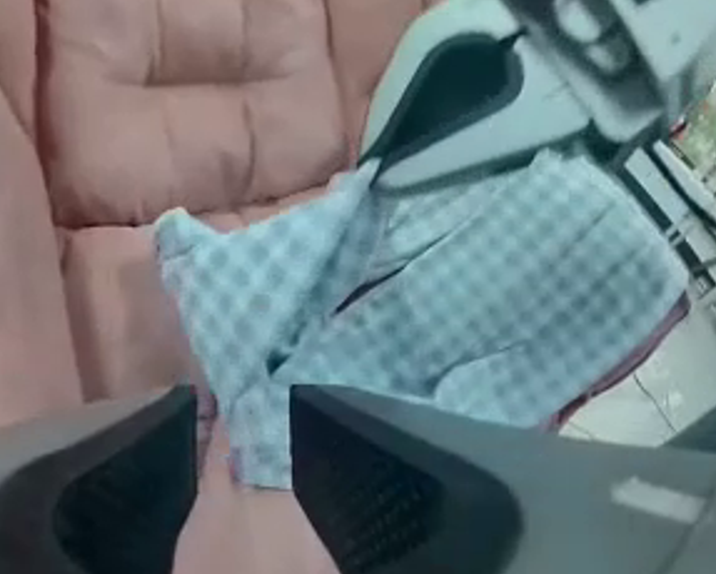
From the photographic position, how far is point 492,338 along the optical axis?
1.160 ft

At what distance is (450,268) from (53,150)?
370mm

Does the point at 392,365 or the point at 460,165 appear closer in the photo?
the point at 460,165

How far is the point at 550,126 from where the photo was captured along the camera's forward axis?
148 millimetres

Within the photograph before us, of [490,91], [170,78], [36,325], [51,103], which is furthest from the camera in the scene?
[170,78]

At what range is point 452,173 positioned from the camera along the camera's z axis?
0.540ft

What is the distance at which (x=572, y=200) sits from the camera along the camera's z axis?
33.2 cm

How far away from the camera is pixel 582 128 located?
0.473ft

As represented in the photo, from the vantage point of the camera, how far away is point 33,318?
135 millimetres

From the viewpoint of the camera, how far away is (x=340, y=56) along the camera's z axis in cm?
40.8

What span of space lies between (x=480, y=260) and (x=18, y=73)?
0.42 metres

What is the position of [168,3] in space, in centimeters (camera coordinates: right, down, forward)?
(-17.6, -28.3, 27.3)

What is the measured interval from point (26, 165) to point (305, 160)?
0.995 ft

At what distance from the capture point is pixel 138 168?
0.30 m

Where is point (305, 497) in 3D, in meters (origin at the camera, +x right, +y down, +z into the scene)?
(-0.012, 0.062, 0.108)

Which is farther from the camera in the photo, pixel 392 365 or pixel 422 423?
pixel 392 365

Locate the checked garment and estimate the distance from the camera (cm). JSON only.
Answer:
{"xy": [502, 285], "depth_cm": 34.7}

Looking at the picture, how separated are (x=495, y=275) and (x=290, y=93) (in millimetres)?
291
